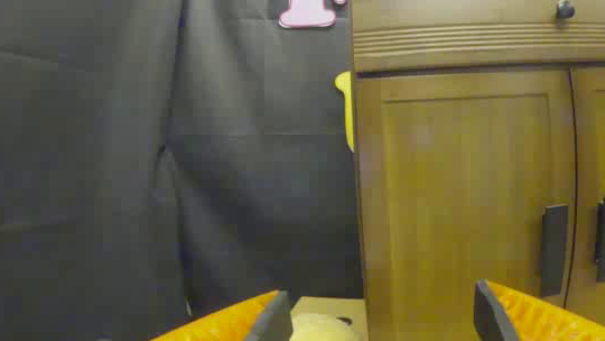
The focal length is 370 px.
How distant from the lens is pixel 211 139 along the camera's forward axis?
1.197 m

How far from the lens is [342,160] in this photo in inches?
44.32

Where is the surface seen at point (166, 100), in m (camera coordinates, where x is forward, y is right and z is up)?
(1.144, -0.473, 0.248)

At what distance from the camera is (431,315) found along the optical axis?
45.1cm

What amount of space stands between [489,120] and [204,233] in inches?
42.11

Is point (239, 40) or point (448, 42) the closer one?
point (448, 42)

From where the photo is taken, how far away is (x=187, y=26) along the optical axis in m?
1.184

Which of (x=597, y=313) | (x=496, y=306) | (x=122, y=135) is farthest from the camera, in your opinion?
(x=122, y=135)

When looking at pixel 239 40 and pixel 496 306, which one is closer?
pixel 496 306

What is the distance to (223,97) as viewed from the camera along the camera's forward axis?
1.180 meters

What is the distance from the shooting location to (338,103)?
1.115 meters

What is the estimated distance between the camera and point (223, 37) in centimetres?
118.3

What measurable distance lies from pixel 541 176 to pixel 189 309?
1266mm

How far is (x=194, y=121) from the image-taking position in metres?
1.201

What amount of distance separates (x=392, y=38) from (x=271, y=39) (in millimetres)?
821

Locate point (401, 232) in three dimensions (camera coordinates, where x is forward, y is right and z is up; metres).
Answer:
(0.449, 0.125, -0.095)

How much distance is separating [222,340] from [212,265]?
3.934ft

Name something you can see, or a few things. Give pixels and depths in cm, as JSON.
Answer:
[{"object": "shoe cabinet", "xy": [533, 154], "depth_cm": 38.6}, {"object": "small dark knob", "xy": [565, 9], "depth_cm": 33.0}]
